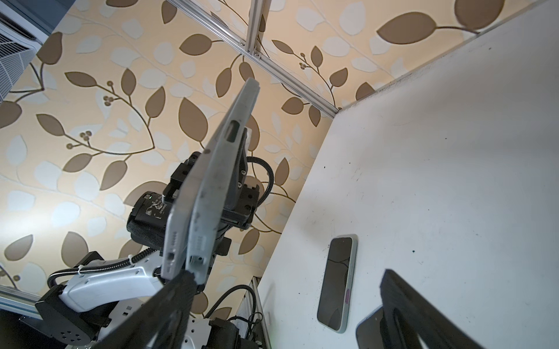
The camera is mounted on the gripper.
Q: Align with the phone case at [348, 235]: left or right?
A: right
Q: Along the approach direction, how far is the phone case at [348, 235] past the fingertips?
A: 0.246 m
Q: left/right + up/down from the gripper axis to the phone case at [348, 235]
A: 0.133 m to the right; 0.213 m down
